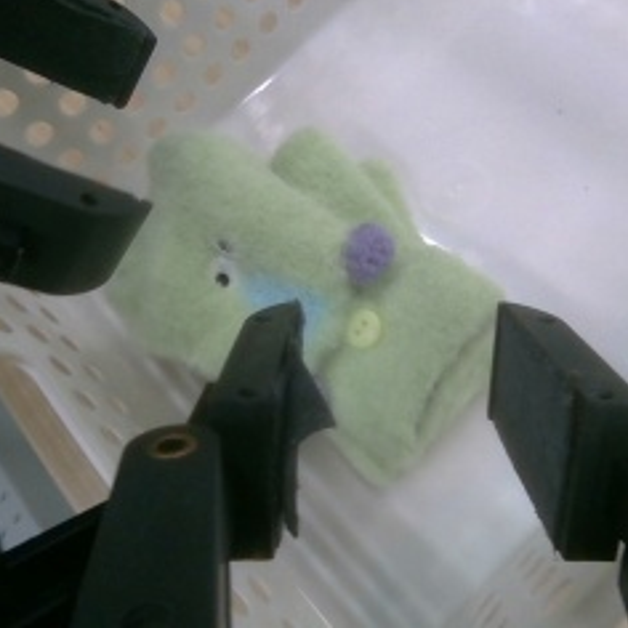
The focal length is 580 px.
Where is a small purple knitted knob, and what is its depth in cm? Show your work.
Location: (371, 248)
Edge pixels: (349, 272), (386, 234)
Apparent span = sqrt((386 - 349)**2 + (272 - 234)**2) = 53 px
True span ~ 1.5 cm
Depth = focal length * true span / apparent span = 580 * 1.5 / 53 = 16.4 cm
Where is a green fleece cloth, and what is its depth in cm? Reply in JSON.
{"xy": [278, 232], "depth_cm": 15.6}
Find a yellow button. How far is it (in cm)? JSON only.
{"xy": [363, 331], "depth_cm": 16.4}
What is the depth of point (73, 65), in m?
0.144
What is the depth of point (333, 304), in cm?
16.0
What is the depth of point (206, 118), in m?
0.238
